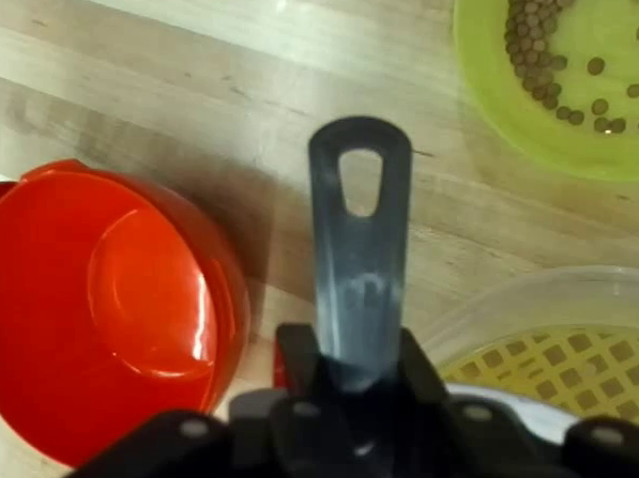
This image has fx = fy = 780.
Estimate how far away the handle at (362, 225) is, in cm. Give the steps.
True size ≈ 5.0 cm
Edge pixels: (358, 117), (370, 386)
Size in the image = √((370 - 358)² + (386 - 117)²) = 269 px
Depth = focal length × true size / size in the image = 780 × 5.0 / 269 = 14.5 cm
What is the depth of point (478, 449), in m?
0.117
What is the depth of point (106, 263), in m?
0.422
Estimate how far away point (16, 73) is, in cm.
43.5
